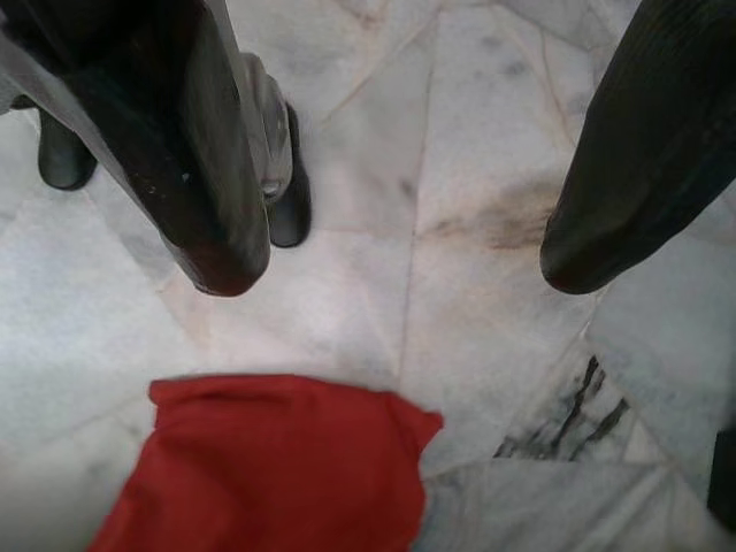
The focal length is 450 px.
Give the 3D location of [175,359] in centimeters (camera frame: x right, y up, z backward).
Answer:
(-26.6, -10.5, -61.3)

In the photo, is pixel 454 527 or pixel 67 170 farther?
pixel 454 527

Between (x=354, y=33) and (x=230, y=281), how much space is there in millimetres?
615

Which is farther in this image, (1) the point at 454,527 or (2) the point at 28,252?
(1) the point at 454,527

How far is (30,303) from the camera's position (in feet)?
1.957

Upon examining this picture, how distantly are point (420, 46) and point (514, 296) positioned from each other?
371 mm

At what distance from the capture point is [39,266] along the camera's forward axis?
1.949ft

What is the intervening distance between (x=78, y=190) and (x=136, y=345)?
0.218 metres

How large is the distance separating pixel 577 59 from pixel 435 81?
210 mm

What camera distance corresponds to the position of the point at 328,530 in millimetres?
450

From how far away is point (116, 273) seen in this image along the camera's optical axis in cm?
60.1

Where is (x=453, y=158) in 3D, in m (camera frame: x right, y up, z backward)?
(0.114, 0.173, -0.629)

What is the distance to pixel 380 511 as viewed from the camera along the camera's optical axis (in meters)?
0.495

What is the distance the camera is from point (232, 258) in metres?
0.084

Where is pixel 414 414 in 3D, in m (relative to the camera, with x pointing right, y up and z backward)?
(0.059, -0.181, -0.621)

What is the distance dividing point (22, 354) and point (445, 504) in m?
0.621

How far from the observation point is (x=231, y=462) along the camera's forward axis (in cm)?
50.1

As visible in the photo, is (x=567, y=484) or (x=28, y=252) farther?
(x=567, y=484)

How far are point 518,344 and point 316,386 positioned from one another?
293 millimetres

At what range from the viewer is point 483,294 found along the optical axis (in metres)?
0.645

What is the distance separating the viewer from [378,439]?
1.849ft
